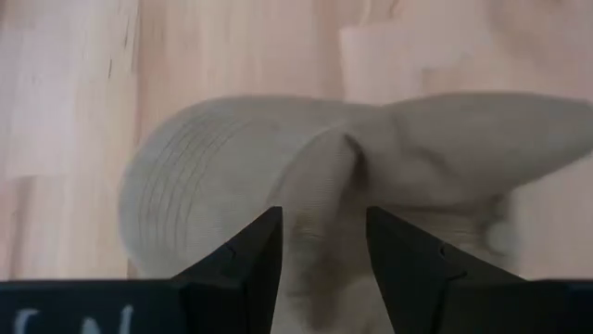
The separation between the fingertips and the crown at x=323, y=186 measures 1.6 cm.
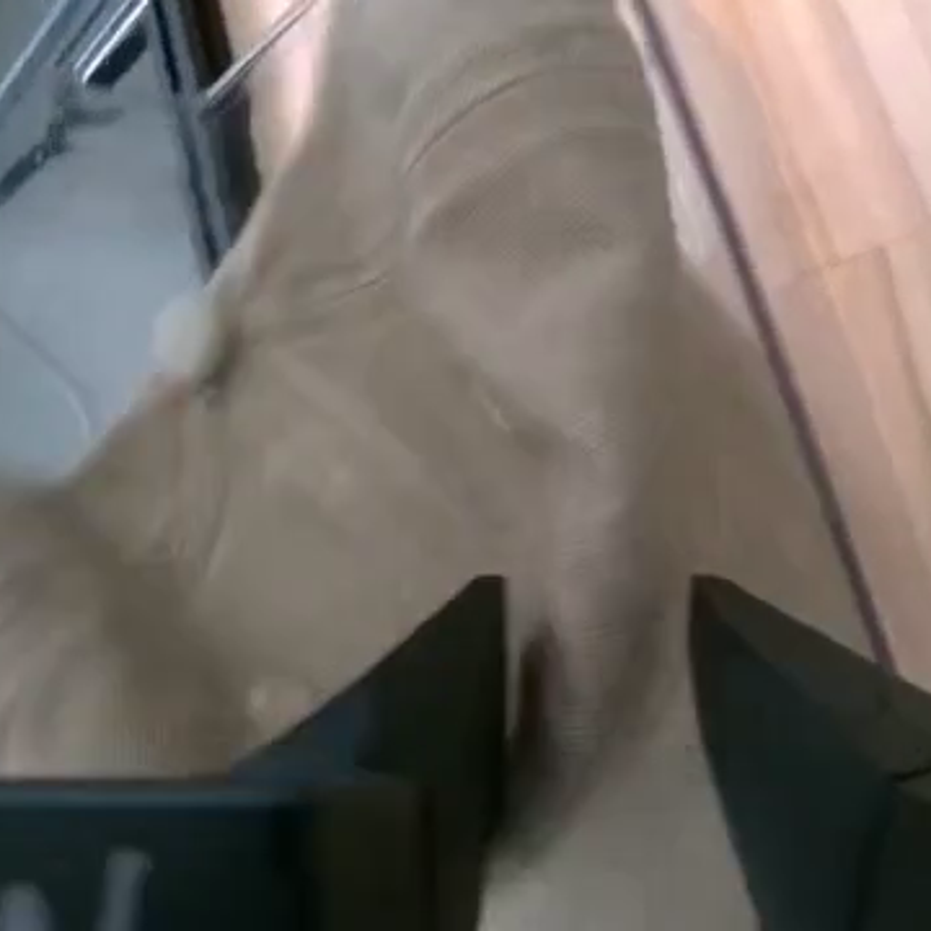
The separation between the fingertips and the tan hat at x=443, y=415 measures 5.0 cm.
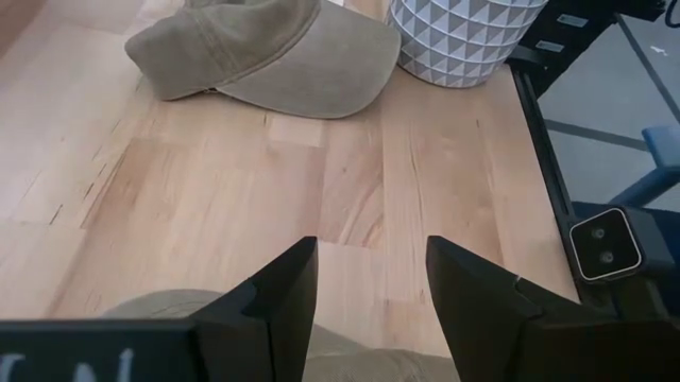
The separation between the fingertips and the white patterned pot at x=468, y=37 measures 25.8 cm.
